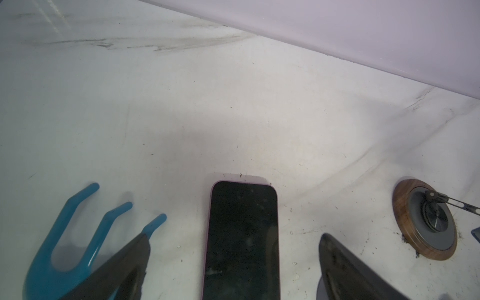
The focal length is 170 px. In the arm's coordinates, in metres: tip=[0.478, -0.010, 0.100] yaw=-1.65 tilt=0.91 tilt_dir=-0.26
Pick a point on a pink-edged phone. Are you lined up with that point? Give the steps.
Pink-edged phone: at (241, 241)
Going straight down, the gripper lands at: (220, 237)
Error right in the image: about 0.020 m
Error up in the image: about -0.003 m
Image right, in the arm's axes = (cos(yaw), sin(yaw)) = (cos(-1.65), sin(-1.65)) = (-0.079, -0.997)
Image up, in the arm's axes = (-sin(yaw), cos(yaw)) = (0.997, -0.079)
Move = error right * image right + error up * image up = 0.020 * (-0.079, -0.997) + (-0.003) * (0.997, -0.079) = (-0.005, -0.020) m
Target = tip + move = (0.478, -0.010) + (-0.005, -0.020) = (0.473, -0.030) m
Distance to move = sqrt((-0.005)^2 + (-0.020)^2) = 0.021 m
Lined up (within 0.02 m)? 0.021 >= 0.02, so no
